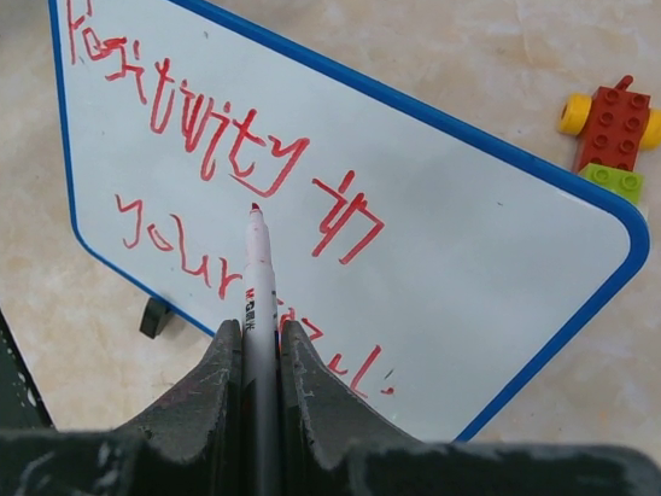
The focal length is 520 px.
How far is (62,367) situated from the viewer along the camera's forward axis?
38.3cm

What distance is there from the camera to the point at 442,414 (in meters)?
0.29

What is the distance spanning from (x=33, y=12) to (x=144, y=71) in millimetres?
297

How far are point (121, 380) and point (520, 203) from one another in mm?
309

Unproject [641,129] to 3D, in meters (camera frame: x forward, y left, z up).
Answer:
(0.359, -0.201, 0.077)

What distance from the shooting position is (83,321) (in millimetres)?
389

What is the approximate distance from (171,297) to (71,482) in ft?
1.11

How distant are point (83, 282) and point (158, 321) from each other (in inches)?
3.60

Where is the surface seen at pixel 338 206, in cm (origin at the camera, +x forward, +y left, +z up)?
(24.6, -0.3, 1.9)

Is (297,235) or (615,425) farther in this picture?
(615,425)

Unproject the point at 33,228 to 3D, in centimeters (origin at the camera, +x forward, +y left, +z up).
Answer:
(41.0, 24.6, 1.6)

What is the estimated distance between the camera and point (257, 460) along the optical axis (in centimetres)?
9.0

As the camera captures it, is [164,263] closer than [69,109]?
No

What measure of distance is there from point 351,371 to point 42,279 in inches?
10.49

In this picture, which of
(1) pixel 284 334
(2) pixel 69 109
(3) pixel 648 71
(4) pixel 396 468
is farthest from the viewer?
(3) pixel 648 71

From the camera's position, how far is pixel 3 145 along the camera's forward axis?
16.92 inches

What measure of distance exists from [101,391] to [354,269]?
23.8cm

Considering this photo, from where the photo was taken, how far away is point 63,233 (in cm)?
40.7

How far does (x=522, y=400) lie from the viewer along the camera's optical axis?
354 mm

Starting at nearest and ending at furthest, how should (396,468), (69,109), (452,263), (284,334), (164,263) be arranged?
(396,468) → (284,334) → (452,263) → (69,109) → (164,263)

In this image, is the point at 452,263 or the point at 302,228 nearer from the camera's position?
the point at 452,263

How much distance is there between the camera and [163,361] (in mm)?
377

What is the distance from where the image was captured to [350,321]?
282 millimetres
